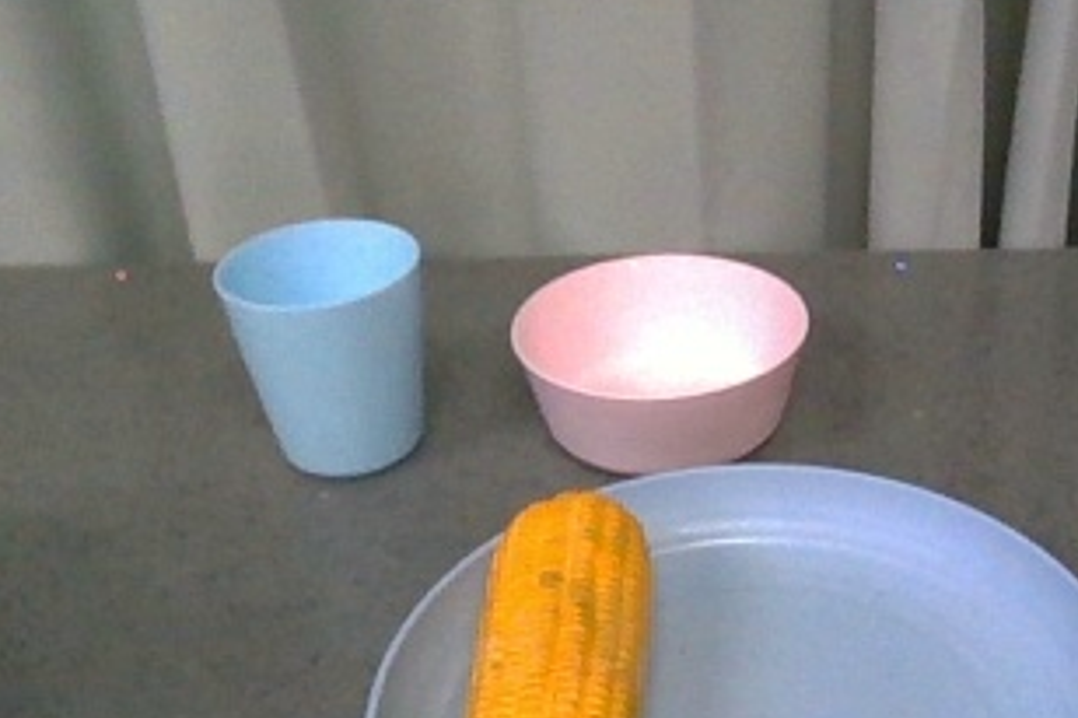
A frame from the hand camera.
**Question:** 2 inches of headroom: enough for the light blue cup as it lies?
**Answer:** Nope

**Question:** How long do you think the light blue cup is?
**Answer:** 4.1 inches

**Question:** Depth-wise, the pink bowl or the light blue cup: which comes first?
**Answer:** The light blue cup

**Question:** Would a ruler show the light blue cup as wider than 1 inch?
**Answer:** Yep

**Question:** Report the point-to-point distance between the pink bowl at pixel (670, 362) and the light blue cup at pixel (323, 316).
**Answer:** 6.4 inches

